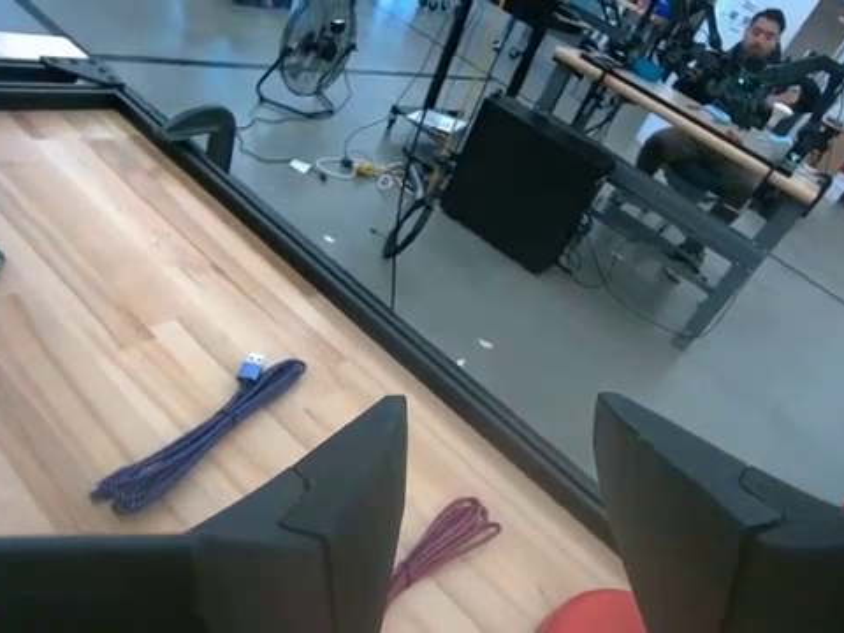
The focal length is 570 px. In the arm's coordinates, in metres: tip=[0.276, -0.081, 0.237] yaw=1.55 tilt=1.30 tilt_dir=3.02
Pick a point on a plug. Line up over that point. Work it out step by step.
Plug: at (252, 366)
Going straight down, the gripper lands: below the image
Offset right in the image ≈ -0.077 m
Offset up in the image ≈ 0.244 m
Image right, in the arm's axes = (cos(yaw), sin(yaw)) = (cos(1.55), sin(1.55)) = (0.021, 1.000)
Image up, in the arm's axes = (-sin(yaw), cos(yaw)) = (-1.000, 0.021)
Move = offset right × image right + offset up × image up = -0.077 × (0.021, 1.000) + 0.244 × (-1.000, 0.021) = (-0.246, -0.072) m
Target = tip + move = (0.276, -0.081) + (-0.246, -0.072) = (0.030, -0.153) m
Length of the move = √((-0.246)² + (-0.072)²) = 0.256 m
Lined up to begin with (within 0.02 m)? 0.256 ≥ 0.02, so no
